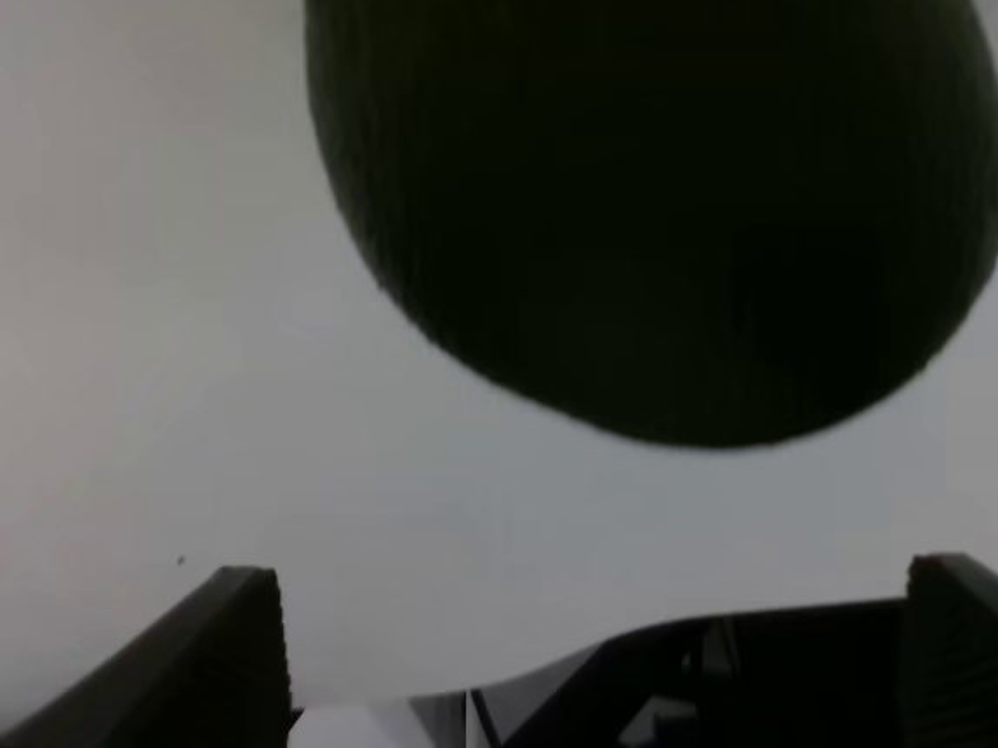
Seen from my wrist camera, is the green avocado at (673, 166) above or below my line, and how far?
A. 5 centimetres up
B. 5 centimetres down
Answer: A.
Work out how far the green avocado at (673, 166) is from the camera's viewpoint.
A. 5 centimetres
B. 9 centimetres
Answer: B.
